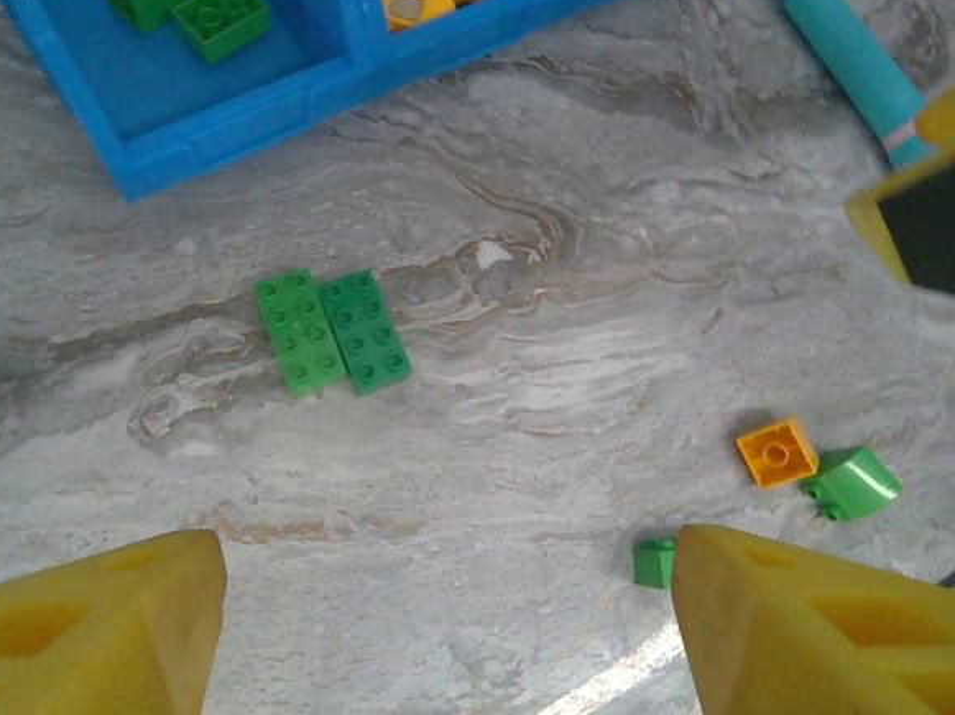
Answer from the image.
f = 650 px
**How far should the orange brick at x=775, y=451 move left/right, up/down and forward/back, in the camera's frame, to reach where the small green brick at x=655, y=559 is? Report lengths in centimetres. Use signs: + is left and down and forward.**
8.5, 4.8, -4.1

**Check this for me: is the orange brick at x=775, y=451 narrower than 8 centimeters?**
Yep.

